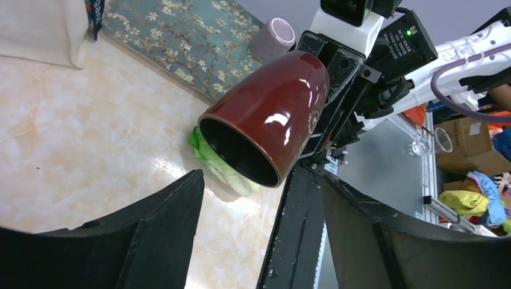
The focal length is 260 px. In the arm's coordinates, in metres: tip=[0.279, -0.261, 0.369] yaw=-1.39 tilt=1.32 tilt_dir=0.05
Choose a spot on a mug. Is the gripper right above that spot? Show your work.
Mug: pixel (271, 114)
Spot straight below the gripper: (162, 232)
Gap right in the picture ≈ -0.001 m
Gap up in the picture ≈ 0.033 m
Picture right, in the arm's axes = (cos(yaw), sin(yaw)) = (cos(-1.39), sin(-1.39)) = (0.180, -0.984)
Picture up, in the arm's axes = (-sin(yaw), cos(yaw)) = (0.984, 0.180)
Move = gap right × picture right + gap up × picture up = -0.001 × (0.180, -0.984) + 0.033 × (0.984, 0.180) = (0.032, 0.007) m
Target = tip + move = (0.279, -0.261) + (0.032, 0.007) = (0.311, -0.254) m
Distance to move = √(0.032² + 0.007²) = 0.033 m
Lined up (within 0.02 m)? 0.033 ≥ 0.02, so no
